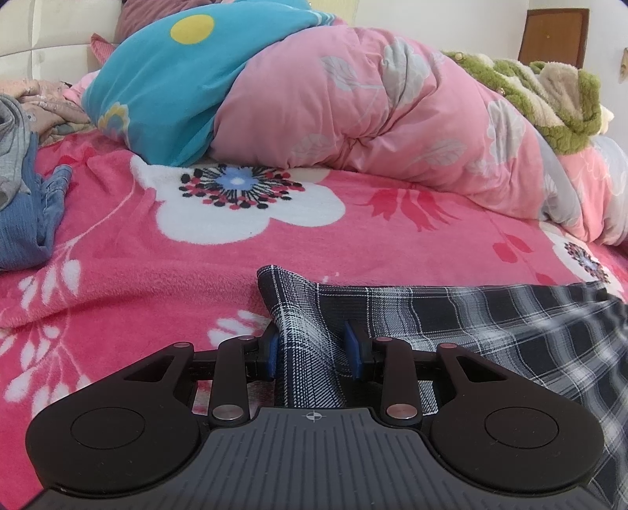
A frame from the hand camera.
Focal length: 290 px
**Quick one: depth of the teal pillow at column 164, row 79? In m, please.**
The teal pillow at column 164, row 79 sits about 0.262 metres away.

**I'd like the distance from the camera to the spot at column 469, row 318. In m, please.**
I'd say 0.180 metres.

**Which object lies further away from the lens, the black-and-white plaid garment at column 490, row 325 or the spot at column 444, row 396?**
The black-and-white plaid garment at column 490, row 325.

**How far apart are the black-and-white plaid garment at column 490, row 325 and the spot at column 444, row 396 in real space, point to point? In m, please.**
0.132 metres

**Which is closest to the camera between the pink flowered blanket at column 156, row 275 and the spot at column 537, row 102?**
That would be the pink flowered blanket at column 156, row 275.

